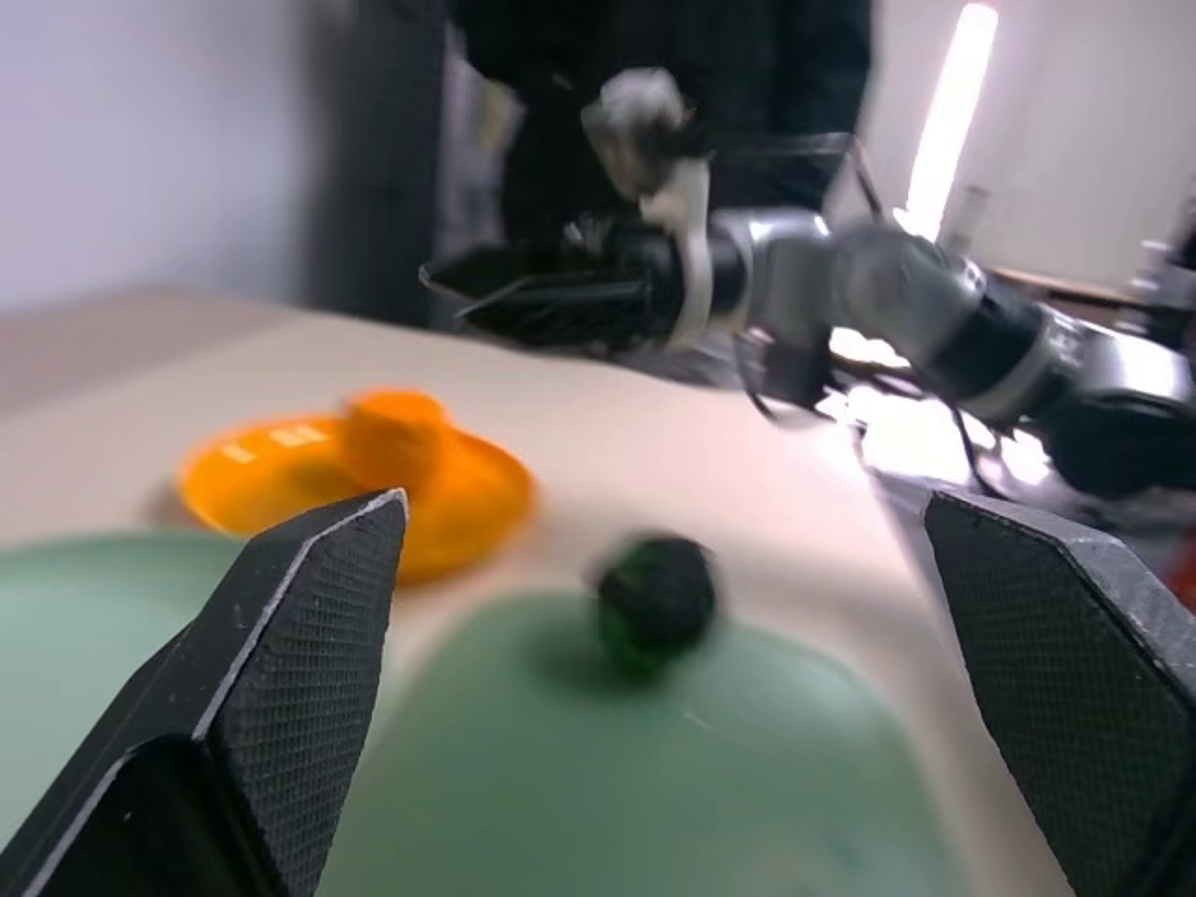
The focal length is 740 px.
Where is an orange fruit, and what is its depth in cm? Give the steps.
Location: (397, 436)
Opposite edges: (342, 434), (446, 447)
Span in the image = sqrt((446 - 342)**2 + (447 - 434)**2) = 105 px
Physical span ~ 6.1 cm
Depth = focal length * physical span / span in the image = 740 * 6.1 / 105 = 43.0 cm
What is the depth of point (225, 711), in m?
0.057
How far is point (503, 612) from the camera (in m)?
0.353
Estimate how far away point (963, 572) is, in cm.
9.0
